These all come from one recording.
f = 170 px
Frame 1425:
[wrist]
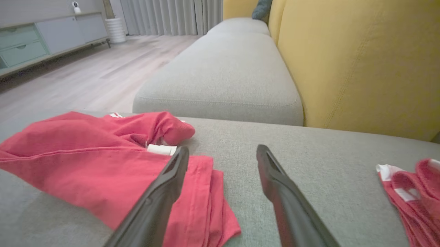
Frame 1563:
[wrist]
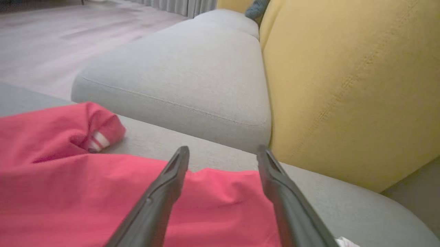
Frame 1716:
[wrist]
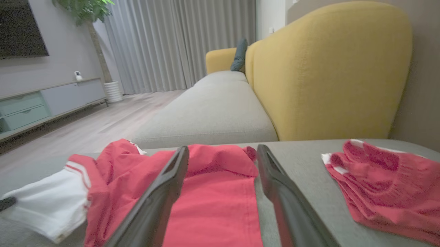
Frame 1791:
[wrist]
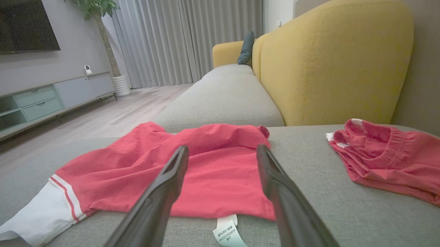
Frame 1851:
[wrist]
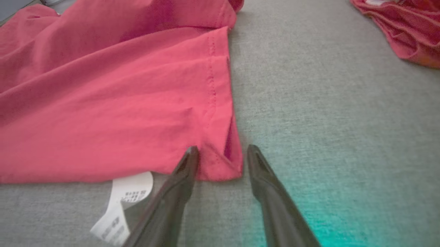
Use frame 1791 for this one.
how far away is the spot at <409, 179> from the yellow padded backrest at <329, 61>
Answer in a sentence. The real-world distance between the yellow padded backrest at <329, 61> and the spot at <409, 179> is approximately 374 mm.
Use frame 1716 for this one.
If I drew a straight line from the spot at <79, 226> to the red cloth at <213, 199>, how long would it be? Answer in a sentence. The actual distance between the spot at <79, 226> and the red cloth at <213, 199> is close to 188 mm.
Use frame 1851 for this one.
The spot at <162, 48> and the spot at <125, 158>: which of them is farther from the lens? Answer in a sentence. Comparing how far the spot at <162, 48> and the spot at <125, 158> are from the camera, the farther is the spot at <162, 48>.
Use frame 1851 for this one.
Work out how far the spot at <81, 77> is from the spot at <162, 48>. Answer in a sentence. The spot at <162, 48> lies at a distance from the spot at <81, 77> of about 79 mm.
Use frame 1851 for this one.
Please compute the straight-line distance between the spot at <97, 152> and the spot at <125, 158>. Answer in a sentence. The vector from the spot at <97, 152> to the spot at <125, 158> has a length of 23 mm.
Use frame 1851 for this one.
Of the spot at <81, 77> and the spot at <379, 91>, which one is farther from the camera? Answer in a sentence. Seen from the camera, of the spot at <379, 91> and the spot at <81, 77> the further one is the spot at <81, 77>.
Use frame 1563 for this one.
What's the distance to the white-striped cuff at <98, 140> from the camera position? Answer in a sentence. The estimated depth of the white-striped cuff at <98, 140> from the camera is 204 mm.
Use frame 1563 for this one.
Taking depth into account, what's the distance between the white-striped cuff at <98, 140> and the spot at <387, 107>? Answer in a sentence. Taking depth into account, the white-striped cuff at <98, 140> and the spot at <387, 107> are 447 mm apart.
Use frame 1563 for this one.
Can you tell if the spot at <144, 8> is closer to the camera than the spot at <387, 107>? no
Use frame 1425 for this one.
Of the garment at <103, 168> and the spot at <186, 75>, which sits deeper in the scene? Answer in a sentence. Ranking the garment at <103, 168> and the spot at <186, 75> by depth, the farther comes out as the spot at <186, 75>.
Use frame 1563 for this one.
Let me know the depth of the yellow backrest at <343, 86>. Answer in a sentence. The yellow backrest at <343, 86> appears at a camera distance of 295 mm.
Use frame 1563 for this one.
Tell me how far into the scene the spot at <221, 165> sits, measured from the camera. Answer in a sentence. The picture puts the spot at <221, 165> at a depth of 259 mm.
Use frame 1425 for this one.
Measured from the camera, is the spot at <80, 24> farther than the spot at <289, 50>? yes
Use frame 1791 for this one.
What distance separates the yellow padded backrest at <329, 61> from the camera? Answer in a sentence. Seen from the camera, the yellow padded backrest at <329, 61> lies at a depth of 461 mm.
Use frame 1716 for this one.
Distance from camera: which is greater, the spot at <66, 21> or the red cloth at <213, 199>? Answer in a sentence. Measured from the camera, the farther of the spot at <66, 21> and the red cloth at <213, 199> is the spot at <66, 21>.
